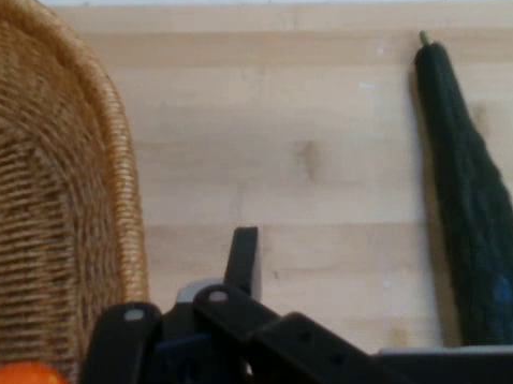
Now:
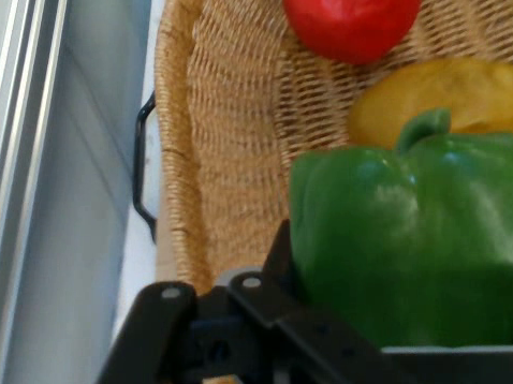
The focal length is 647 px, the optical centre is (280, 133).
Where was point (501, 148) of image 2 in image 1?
moved
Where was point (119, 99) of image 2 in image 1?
out of view
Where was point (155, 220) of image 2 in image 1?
out of view
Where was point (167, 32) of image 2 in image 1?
out of view
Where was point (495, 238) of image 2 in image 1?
out of view
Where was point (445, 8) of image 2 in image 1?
out of view
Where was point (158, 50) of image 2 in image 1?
out of view
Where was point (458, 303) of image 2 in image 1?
out of view
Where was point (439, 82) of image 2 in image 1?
out of view
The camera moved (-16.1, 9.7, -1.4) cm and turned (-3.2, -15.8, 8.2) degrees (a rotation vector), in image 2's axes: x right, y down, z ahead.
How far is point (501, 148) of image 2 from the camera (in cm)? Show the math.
Same point in image 1: it moved, so can't triangulate
Depth by eye ≈ 15.2 cm
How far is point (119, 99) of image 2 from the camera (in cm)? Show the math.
Same point in image 1: out of view, so can't triangulate
Depth by eye ≈ 79.6 cm
